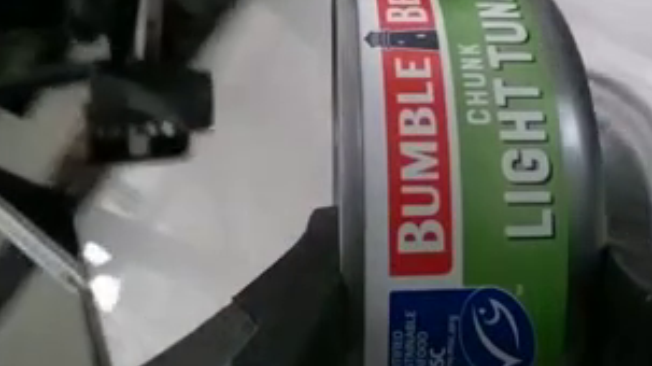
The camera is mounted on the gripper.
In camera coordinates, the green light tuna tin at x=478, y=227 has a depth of 3.5in.
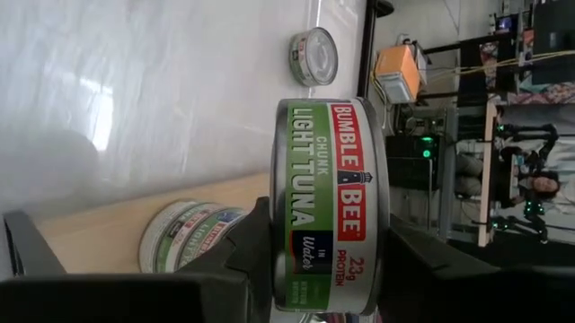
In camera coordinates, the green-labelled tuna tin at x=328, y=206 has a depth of 3.2in.
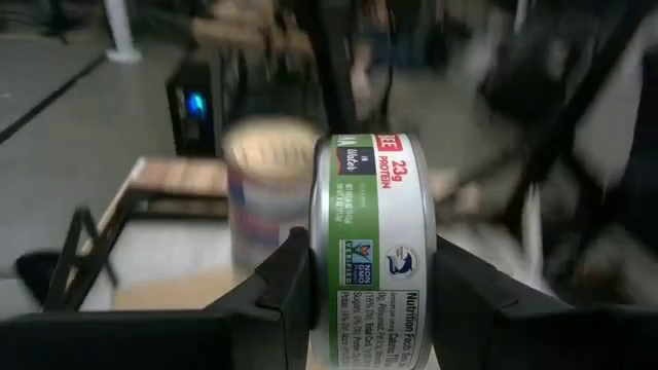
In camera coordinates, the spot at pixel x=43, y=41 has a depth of 114.6in.
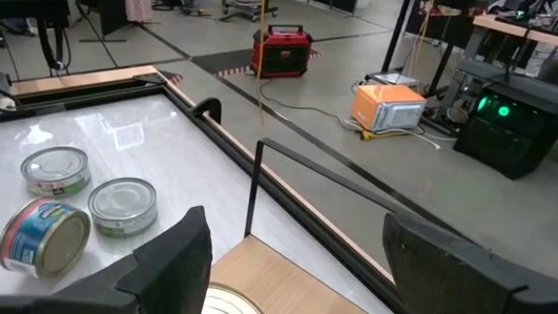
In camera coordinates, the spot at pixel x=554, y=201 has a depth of 83.7in.
